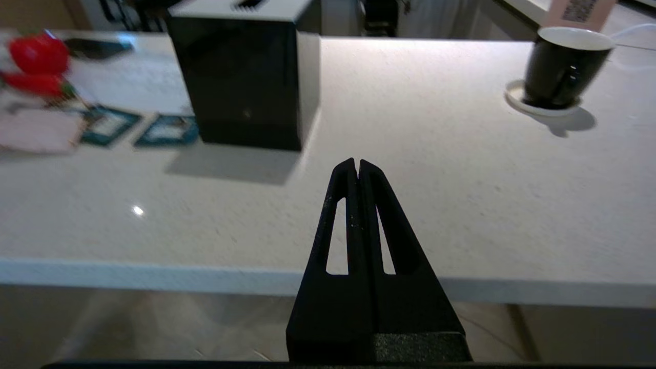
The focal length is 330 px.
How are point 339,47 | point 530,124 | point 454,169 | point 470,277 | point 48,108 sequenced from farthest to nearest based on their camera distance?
point 339,47 → point 48,108 → point 530,124 → point 454,169 → point 470,277

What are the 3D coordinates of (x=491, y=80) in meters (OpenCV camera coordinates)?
(0.269, -0.179, 0.549)

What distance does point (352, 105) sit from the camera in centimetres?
50.6

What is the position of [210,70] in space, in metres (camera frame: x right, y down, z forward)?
(-0.124, -0.124, 0.350)

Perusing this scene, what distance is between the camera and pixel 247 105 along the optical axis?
374 mm

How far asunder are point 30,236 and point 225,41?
0.903ft

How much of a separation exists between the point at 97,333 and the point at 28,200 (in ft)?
3.046

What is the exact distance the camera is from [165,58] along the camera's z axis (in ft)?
2.110

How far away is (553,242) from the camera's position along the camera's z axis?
30.4 centimetres

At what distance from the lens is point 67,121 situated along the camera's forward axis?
47.8cm

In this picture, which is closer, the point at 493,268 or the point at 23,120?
the point at 493,268

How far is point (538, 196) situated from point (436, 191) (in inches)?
4.13

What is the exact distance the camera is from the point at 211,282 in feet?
0.998

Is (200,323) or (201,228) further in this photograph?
(200,323)

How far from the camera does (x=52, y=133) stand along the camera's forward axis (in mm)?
452

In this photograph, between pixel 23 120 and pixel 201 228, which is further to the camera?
pixel 23 120

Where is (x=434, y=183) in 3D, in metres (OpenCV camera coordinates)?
(0.117, -0.005, 0.367)

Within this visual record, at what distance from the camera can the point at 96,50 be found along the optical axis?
677 millimetres

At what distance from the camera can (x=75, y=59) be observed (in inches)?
25.58

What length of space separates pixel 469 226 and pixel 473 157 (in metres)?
0.113

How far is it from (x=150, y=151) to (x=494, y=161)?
0.427 m

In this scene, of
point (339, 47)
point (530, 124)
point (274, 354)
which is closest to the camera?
point (530, 124)

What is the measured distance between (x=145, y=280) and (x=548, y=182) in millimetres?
424
